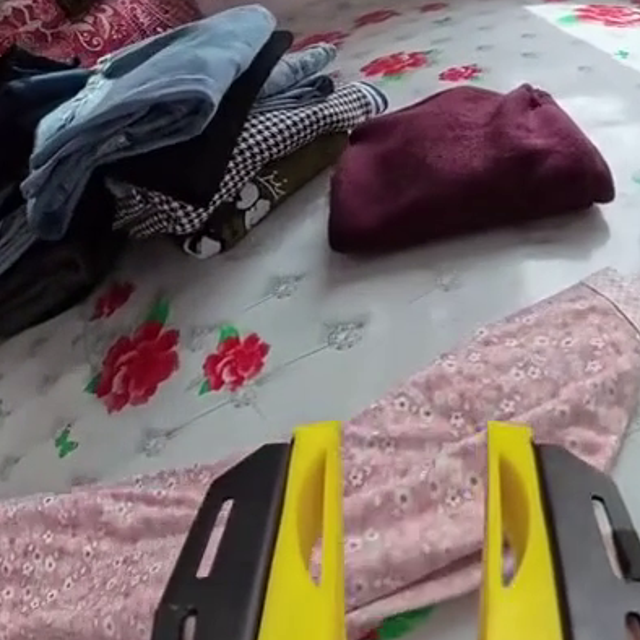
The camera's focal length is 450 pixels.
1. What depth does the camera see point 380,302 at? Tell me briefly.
Around 472 mm.
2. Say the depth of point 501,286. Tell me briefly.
The camera is 429 mm from point 501,286.
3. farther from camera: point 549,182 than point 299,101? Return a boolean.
False
